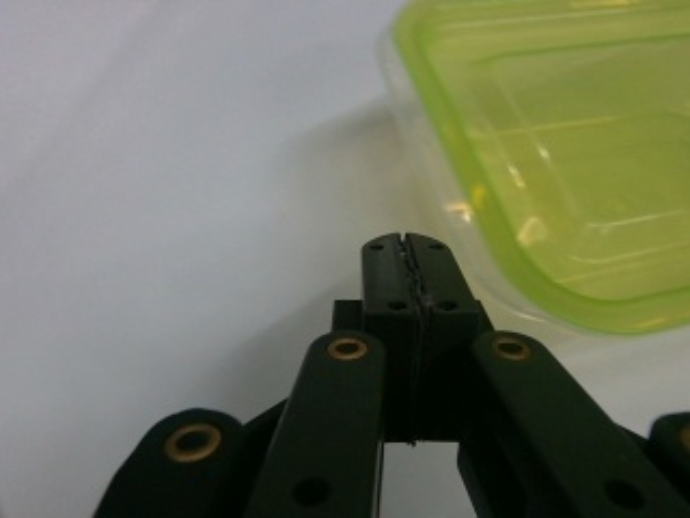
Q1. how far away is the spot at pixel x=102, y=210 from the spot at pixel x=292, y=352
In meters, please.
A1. 0.081

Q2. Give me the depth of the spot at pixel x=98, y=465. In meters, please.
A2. 0.117

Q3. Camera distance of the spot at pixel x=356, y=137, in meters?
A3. 0.175

